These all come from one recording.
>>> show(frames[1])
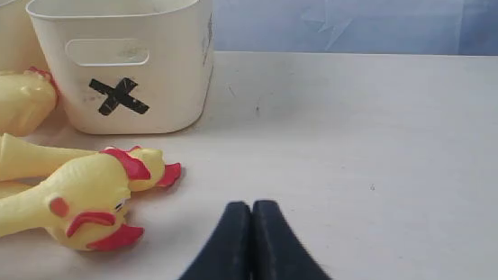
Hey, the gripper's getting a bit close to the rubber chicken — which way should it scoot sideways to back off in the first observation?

right

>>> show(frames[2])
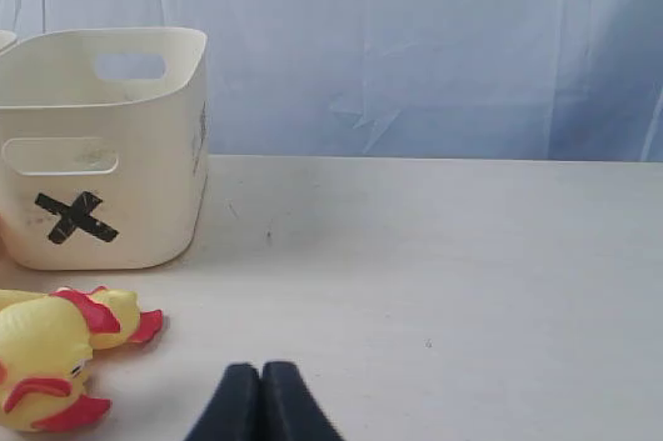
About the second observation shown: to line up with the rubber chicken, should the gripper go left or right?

left

